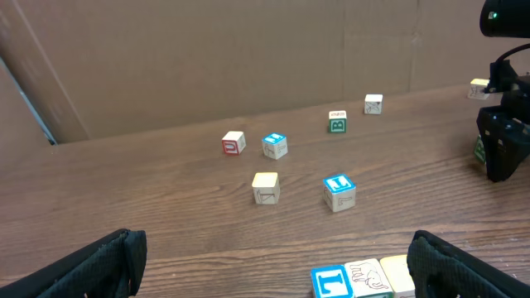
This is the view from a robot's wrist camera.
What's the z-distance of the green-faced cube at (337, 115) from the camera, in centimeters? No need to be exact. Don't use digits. Forty-seven centimetres
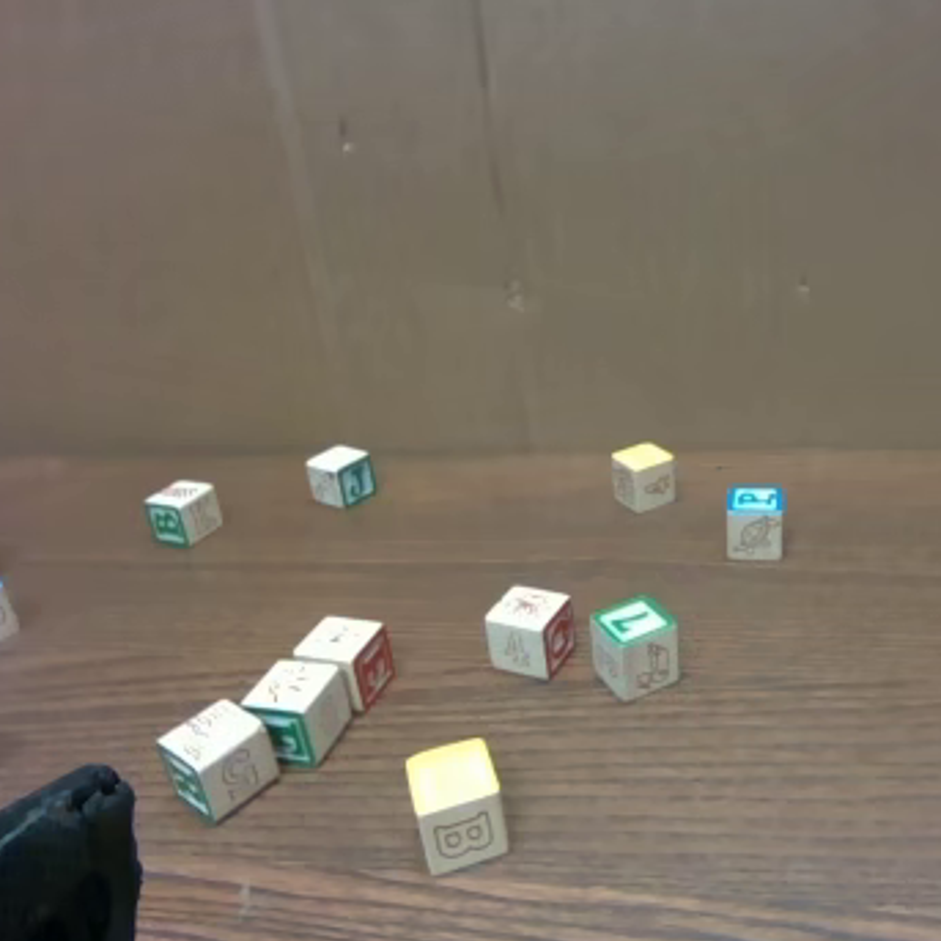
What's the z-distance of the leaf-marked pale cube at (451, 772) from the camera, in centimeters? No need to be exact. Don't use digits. Thirty-two centimetres
